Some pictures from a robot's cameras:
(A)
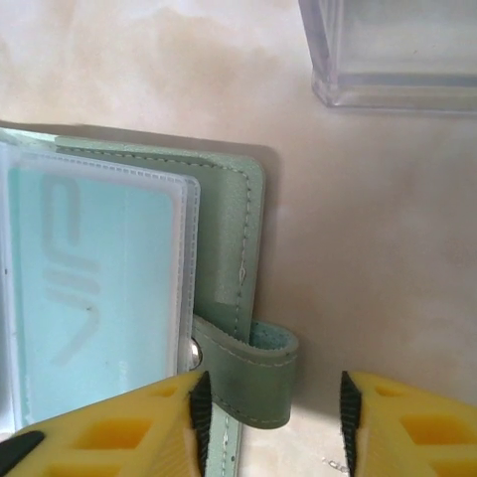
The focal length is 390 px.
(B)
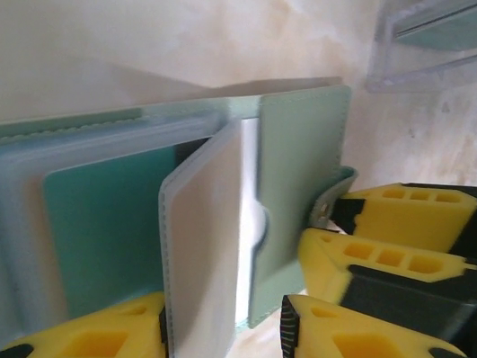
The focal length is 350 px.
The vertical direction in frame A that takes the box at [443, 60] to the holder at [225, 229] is down.
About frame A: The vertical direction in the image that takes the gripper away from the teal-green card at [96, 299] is down.
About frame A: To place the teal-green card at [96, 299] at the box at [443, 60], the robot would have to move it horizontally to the right in the image.
